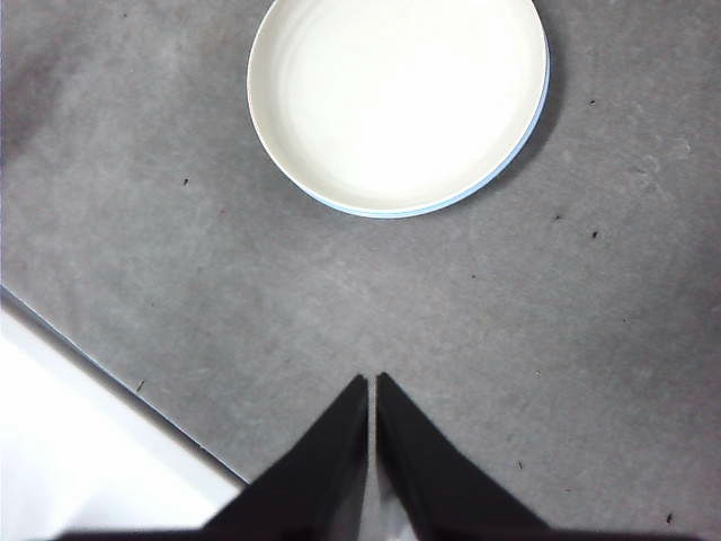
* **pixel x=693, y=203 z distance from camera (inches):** 12.1
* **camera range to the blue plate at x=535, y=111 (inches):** 12.5
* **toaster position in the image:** not in this picture
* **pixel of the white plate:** x=397, y=100
